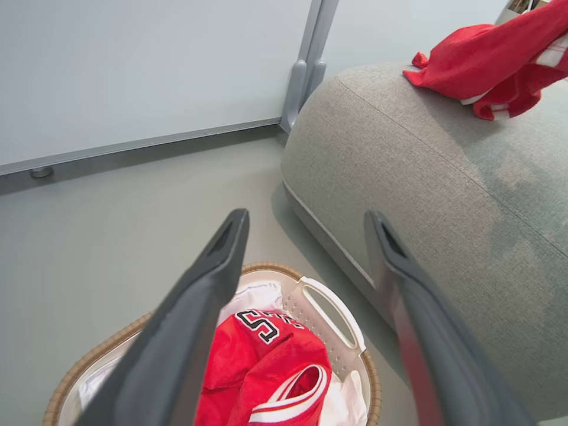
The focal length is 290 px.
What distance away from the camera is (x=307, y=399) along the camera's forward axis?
0.959 feet

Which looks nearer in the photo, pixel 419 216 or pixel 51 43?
pixel 419 216

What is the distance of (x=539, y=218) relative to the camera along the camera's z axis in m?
0.286

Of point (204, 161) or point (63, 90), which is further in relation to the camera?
point (204, 161)

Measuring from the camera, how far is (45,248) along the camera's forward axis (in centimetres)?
48.3

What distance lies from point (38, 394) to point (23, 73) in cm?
43.8

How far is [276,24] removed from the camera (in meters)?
0.586

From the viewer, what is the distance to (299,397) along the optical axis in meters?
0.292

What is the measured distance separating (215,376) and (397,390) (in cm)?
30.9

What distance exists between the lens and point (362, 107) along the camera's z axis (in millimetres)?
397

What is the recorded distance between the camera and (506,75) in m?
0.307

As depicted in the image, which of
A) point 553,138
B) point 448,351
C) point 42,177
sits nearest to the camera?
point 448,351

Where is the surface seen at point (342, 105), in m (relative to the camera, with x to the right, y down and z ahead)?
(0.087, -0.159, 0.415)

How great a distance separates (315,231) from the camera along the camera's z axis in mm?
533

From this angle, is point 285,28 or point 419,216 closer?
point 419,216

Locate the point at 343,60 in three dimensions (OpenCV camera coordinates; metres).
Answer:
(0.165, -0.422, 0.772)

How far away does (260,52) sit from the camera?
61.1cm

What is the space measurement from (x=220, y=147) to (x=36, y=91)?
39.1cm

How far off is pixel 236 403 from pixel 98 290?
293 millimetres

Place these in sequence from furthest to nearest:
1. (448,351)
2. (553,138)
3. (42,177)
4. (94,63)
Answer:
1. (42,177)
2. (94,63)
3. (553,138)
4. (448,351)

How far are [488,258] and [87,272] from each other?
568 mm

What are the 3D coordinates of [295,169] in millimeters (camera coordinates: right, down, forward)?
(21, -78, 510)

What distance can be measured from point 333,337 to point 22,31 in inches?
22.74
